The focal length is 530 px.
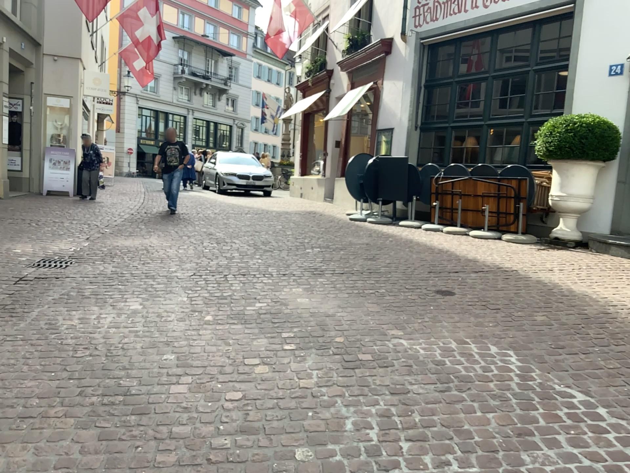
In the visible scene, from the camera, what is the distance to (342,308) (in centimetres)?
414

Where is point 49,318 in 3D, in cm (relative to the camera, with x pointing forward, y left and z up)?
(377, 186, -58)

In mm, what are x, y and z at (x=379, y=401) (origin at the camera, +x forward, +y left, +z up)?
(2648, -347, -827)

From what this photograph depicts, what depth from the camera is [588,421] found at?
2484mm

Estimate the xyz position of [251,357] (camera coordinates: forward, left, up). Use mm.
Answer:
(3160, 353, -721)

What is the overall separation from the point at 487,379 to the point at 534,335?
882mm

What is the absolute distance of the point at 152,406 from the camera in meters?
2.58

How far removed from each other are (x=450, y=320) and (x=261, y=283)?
1.75 meters

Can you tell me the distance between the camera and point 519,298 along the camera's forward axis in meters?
4.47

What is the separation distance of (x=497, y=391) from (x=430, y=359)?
477 millimetres

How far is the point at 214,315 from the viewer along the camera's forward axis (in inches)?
153

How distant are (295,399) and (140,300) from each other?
2.05 meters

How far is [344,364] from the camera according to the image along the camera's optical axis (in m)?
3.07

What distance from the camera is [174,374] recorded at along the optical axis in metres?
2.92

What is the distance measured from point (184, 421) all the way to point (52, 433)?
57 cm

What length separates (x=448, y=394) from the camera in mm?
2730

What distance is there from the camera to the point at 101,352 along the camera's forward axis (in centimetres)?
320
